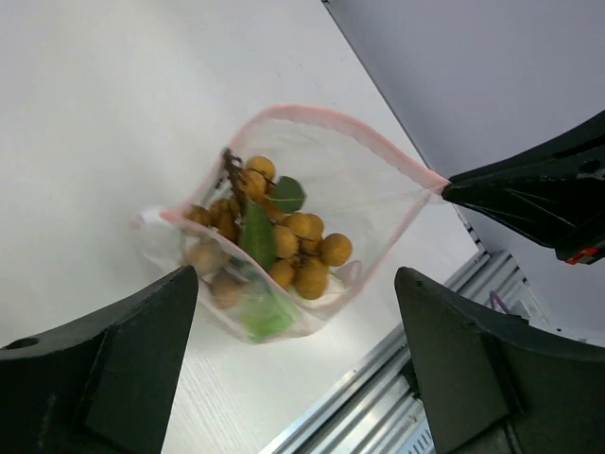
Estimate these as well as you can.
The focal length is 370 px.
The depth of the point at (411,288) is 13.4 centimeters.
Of the point at (196,69) and the point at (476,124), nearest the camera position is the point at (196,69).
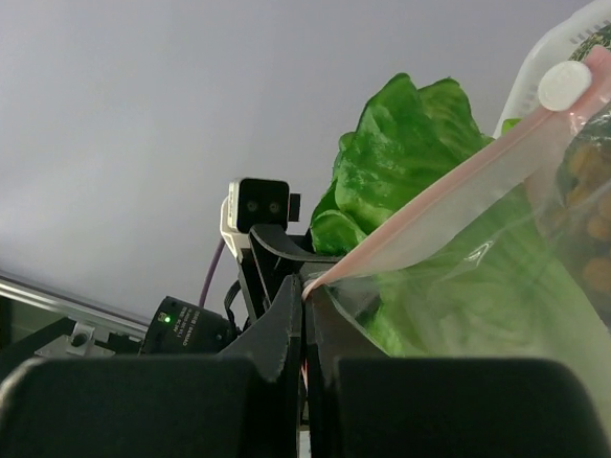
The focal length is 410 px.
The depth of the point at (292,24) is 51.1 centimeters.
Of the point at (98,1) and the point at (100,238), nearest the camera position is the point at (98,1).
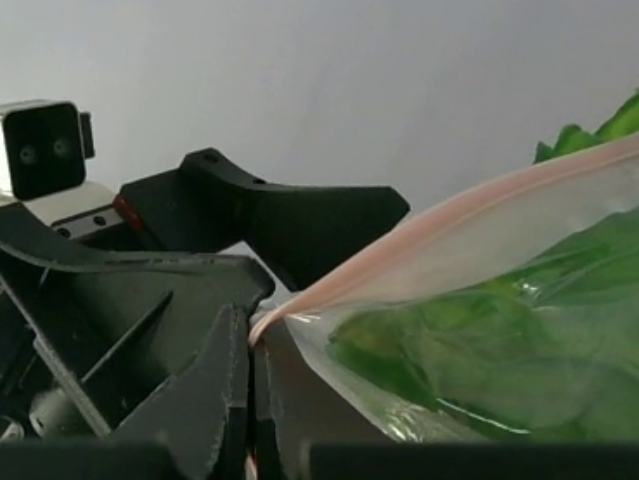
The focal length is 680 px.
The depth of the point at (463,175) is 60.3 centimeters.
Of the point at (80,321) and the point at (300,89), nearest the camera position is the point at (80,321).
